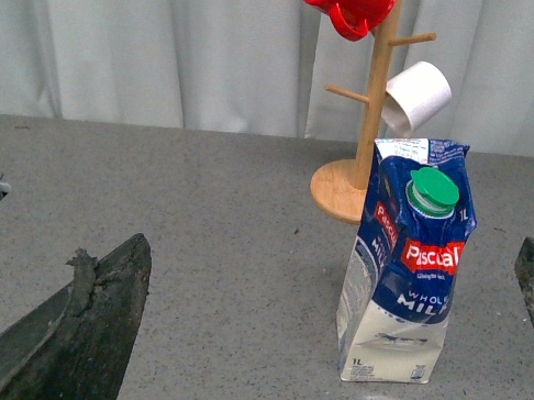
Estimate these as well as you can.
Question: Which is closer, the cup at (x=418, y=92) or the milk carton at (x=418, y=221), to the gripper fingertips?
Answer: The milk carton

Question: Still short of the green cap after the jaws advance 10 inches straight ahead?
Answer: Nope

Question: What lateral offset do the fingertips have to make up to be aligned with the green cap?
Answer: Right by 3.1 inches

